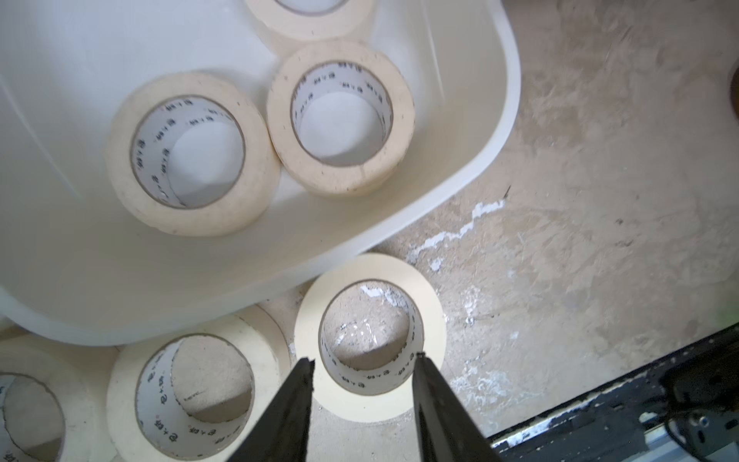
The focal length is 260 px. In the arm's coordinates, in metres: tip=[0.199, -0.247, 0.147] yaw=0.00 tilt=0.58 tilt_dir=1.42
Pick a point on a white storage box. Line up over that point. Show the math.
White storage box: pixel (104, 281)
Spot straight below the gripper: (351, 305)
Error right in the picture ~ -0.162 m
Error up in the picture ~ 0.026 m
Picture right, in the arm's axes = (cos(yaw), sin(yaw)) = (cos(0.00), sin(0.00)) = (1.000, 0.000)
Picture up, in the arm's axes = (-sin(yaw), cos(yaw)) = (0.000, 1.000)
Move = error right * picture right + error up * picture up = -0.162 * (1.000, 0.000) + 0.026 * (0.000, 1.000) = (-0.162, 0.026) m
Goal = tip + move = (0.199, -0.247) + (-0.162, 0.026) = (0.037, -0.221) m
Distance to move = sqrt((-0.162)**2 + 0.026**2) = 0.164 m
Lined up to begin with (within 0.02 m)? 0.164 >= 0.02, so no
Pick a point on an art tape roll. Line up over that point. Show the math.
Art tape roll: pixel (332, 66)
Spot straight below the gripper: (351, 305)
Error right in the picture ~ -0.017 m
Error up in the picture ~ 0.182 m
Picture right, in the arm's axes = (cos(yaw), sin(yaw)) = (cos(0.00), sin(0.00)) = (1.000, 0.000)
Picture up, in the arm's axes = (-sin(yaw), cos(yaw)) = (0.000, 1.000)
Move = error right * picture right + error up * picture up = -0.017 * (1.000, 0.000) + 0.182 * (0.000, 1.000) = (-0.017, 0.182) m
Goal = tip + move = (0.199, -0.247) + (-0.017, 0.182) = (0.182, -0.065) m
Distance to move = sqrt((-0.017)**2 + 0.182**2) = 0.183 m
Lined up to begin with (within 0.02 m)? 0.183 >= 0.02, so no
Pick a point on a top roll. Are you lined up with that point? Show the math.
Top roll: pixel (288, 27)
Spot straight below the gripper: (351, 305)
Error right in the picture ~ -0.052 m
Error up in the picture ~ 0.208 m
Picture right, in the arm's axes = (cos(yaw), sin(yaw)) = (cos(0.00), sin(0.00)) = (1.000, 0.000)
Picture up, in the arm's axes = (-sin(yaw), cos(yaw)) = (0.000, 1.000)
Move = error right * picture right + error up * picture up = -0.052 * (1.000, 0.000) + 0.208 * (0.000, 1.000) = (-0.052, 0.208) m
Goal = tip + move = (0.199, -0.247) + (-0.052, 0.208) = (0.147, -0.039) m
Distance to move = sqrt((-0.052)**2 + 0.208**2) = 0.214 m
Lined up (within 0.02 m)? 0.214 >= 0.02, so no
